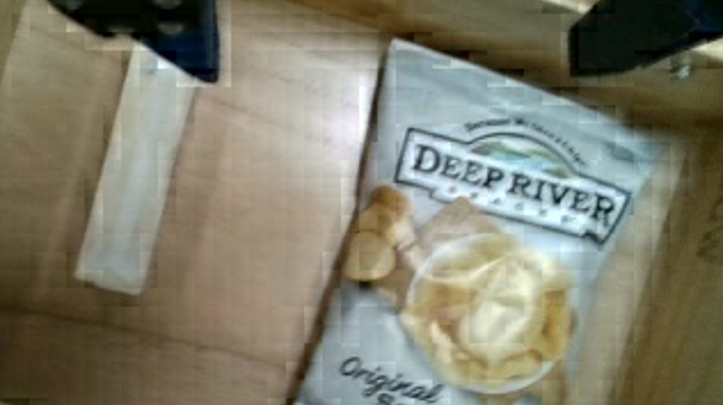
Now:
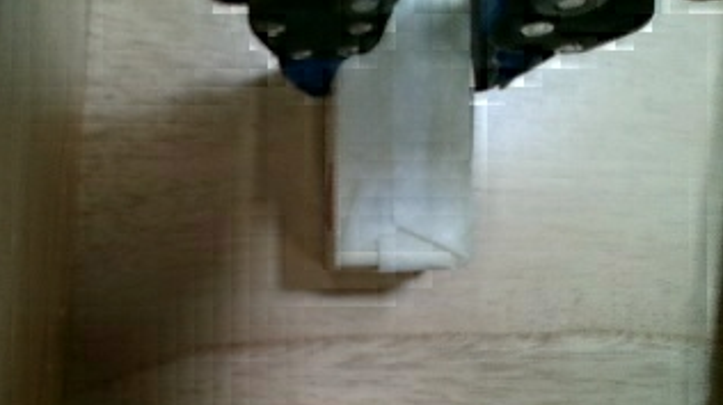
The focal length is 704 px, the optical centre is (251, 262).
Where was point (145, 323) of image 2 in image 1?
out of view
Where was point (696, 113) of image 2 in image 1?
[317, 245]
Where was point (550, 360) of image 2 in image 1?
[200, 361]
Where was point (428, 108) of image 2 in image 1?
[133, 213]
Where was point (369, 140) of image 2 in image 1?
[101, 221]
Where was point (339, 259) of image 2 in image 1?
[76, 278]
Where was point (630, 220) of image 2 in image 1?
[264, 295]
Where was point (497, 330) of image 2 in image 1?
[175, 338]
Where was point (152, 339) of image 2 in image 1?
out of view
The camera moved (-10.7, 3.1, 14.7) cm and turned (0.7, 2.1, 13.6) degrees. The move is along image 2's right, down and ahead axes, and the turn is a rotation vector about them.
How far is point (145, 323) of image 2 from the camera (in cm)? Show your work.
Match in image 1: out of view, so can't triangulate
Depth by eye ≈ 19.0 cm
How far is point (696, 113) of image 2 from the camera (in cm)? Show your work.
Match in image 1: (317, 245)
Lens distortion: small
With the camera's turn undone = (317, 245) rotated by (-0.7, -2.1, -13.6) degrees = (286, 242)
Disparity in x = 286 − 696 = -410 px
Pixels from centre = 286 − 251 = 35 px
Depth = (focal length × move right − pixels from centre × move ahead) / disparity = (704 × (-10.7) − 35 × 14.7) / (-410) = (-7532.8 − 514.5) / (-410) = -8047.3 / (-410) = 19.6 cm
